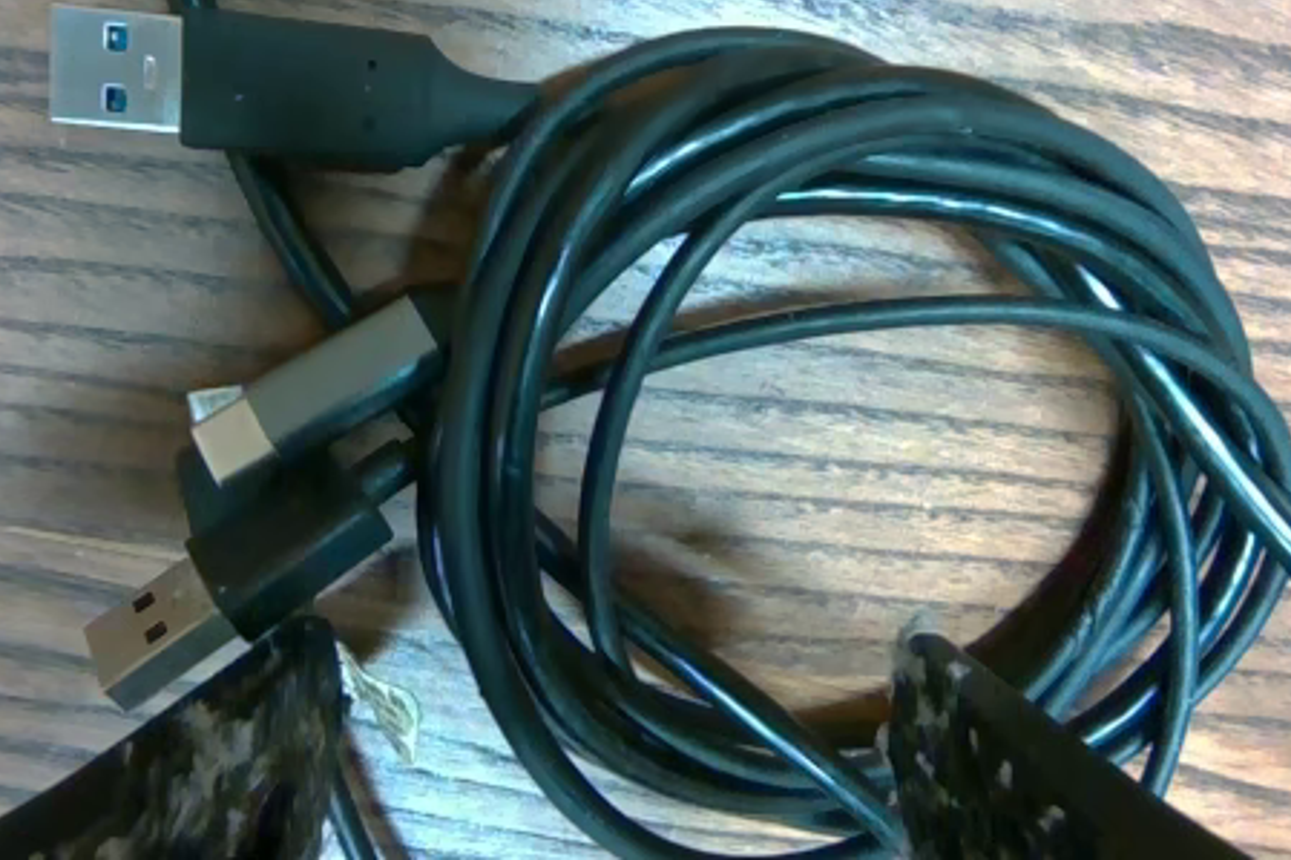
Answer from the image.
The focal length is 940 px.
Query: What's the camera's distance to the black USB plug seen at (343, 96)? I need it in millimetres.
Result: About 101 millimetres from the camera.
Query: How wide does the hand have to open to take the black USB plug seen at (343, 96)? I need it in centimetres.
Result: 1.4 centimetres wide.
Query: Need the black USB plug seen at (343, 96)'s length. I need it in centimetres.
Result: That's around 4.9 centimetres.
